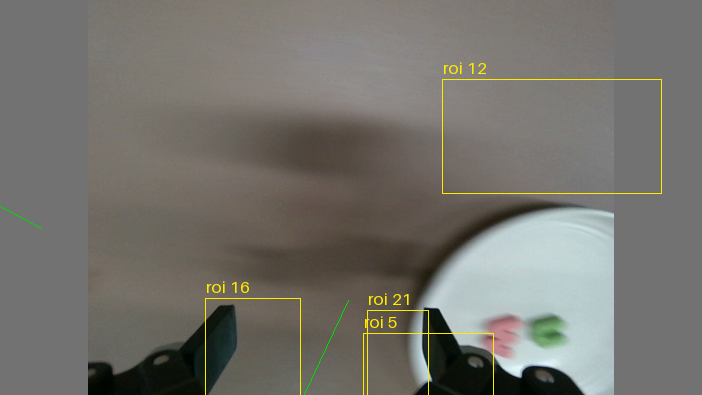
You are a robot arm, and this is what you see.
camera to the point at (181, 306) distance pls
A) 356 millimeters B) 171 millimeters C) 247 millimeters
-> C) 247 millimeters
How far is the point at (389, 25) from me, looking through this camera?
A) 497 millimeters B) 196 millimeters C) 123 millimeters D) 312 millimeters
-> B) 196 millimeters
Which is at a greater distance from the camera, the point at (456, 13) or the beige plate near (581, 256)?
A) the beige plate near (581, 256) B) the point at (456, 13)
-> A) the beige plate near (581, 256)
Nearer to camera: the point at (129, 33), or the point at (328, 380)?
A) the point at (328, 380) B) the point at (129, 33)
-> B) the point at (129, 33)
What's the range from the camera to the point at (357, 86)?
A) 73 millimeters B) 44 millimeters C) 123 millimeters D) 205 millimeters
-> D) 205 millimeters
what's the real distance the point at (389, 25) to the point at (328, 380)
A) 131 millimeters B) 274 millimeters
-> B) 274 millimeters
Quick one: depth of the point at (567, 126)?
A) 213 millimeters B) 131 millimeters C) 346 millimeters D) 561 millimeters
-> A) 213 millimeters
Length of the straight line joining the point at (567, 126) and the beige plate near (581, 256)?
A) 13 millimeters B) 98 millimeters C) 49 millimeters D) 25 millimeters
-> B) 98 millimeters
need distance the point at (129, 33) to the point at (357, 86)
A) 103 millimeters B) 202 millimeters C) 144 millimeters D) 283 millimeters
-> C) 144 millimeters
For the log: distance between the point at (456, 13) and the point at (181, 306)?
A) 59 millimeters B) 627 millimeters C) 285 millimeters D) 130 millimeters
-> C) 285 millimeters
